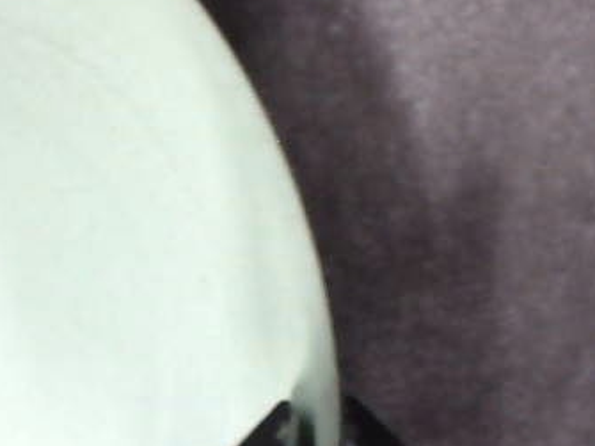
What's the range from the camera to the green plate @ [6, 235]? Tell me briefly.

Its depth is about 16 cm.

